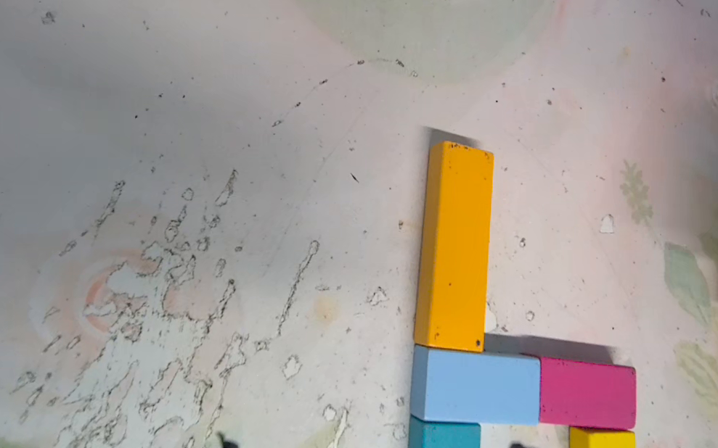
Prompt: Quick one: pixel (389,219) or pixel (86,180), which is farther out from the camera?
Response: pixel (389,219)

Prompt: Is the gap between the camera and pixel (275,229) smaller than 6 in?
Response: nope

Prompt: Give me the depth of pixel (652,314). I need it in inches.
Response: approximately 11.0 in

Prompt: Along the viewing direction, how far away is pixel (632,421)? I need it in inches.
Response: approximately 9.9 in

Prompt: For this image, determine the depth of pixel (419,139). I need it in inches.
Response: approximately 9.5 in

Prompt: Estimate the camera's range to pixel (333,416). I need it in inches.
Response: approximately 8.7 in

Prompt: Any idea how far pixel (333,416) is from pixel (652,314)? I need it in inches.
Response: approximately 7.5 in

